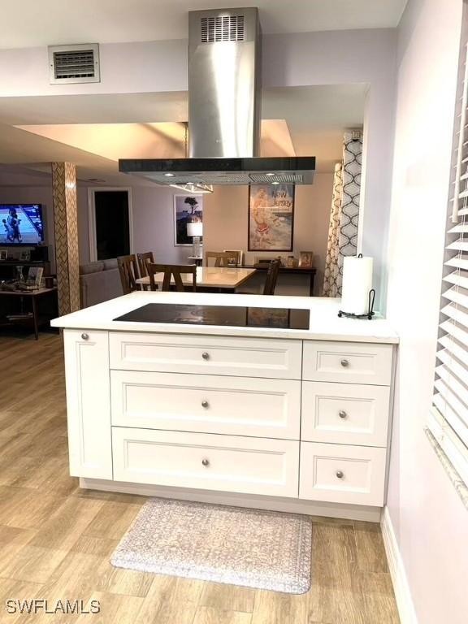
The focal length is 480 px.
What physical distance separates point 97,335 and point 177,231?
25.1 ft

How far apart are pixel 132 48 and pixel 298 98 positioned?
0.94 metres

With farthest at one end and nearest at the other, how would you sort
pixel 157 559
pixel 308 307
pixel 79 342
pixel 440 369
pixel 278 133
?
pixel 278 133, pixel 308 307, pixel 79 342, pixel 157 559, pixel 440 369

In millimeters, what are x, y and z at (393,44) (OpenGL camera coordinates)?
(781, 1309, -2350)

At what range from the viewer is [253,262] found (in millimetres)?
7039

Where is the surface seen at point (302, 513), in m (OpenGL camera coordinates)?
(0.31, -0.92, -2.20)

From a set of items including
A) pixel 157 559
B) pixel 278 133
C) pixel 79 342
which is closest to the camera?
pixel 157 559

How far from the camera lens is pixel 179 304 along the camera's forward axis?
8.98ft

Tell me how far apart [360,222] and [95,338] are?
150 centimetres

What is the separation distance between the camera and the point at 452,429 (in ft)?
3.89

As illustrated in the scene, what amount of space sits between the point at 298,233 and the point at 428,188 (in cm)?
541

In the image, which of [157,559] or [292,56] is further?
[292,56]

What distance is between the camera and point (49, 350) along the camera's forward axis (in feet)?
16.1

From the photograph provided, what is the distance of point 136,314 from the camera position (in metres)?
2.40

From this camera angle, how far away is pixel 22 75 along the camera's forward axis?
2705 millimetres

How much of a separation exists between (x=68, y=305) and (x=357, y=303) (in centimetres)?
429

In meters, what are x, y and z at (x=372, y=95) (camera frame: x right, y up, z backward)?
(0.68, 1.07, -2.36)

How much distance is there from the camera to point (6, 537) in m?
2.01

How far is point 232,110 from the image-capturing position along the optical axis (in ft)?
7.64

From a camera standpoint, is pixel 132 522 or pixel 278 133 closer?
pixel 132 522

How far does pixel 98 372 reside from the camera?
7.34ft

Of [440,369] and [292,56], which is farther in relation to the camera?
[292,56]

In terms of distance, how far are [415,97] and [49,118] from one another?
2.41 meters
